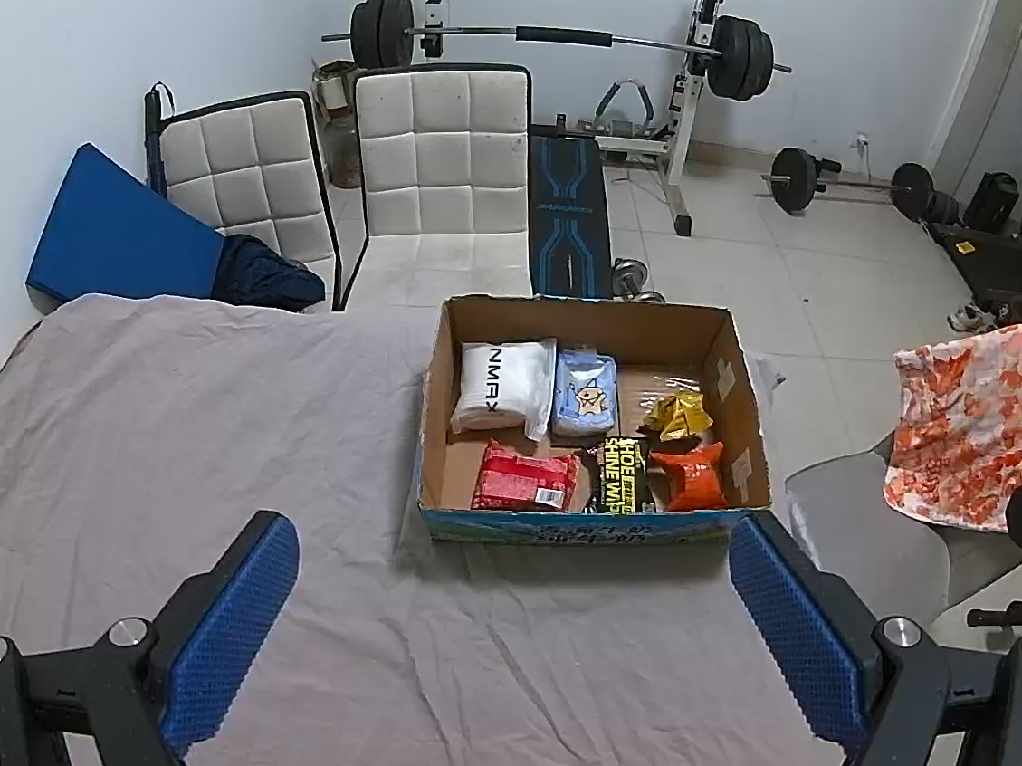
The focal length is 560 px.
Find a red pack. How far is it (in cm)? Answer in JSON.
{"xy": [523, 479], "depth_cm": 56.2}
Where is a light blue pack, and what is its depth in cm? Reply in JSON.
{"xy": [582, 395], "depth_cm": 63.1}
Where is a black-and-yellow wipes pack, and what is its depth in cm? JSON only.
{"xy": [621, 488], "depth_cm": 56.6}
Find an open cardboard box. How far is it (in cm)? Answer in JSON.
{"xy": [743, 384], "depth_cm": 56.0}
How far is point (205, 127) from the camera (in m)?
1.01
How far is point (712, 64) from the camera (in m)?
1.70
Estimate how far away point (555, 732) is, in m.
0.42
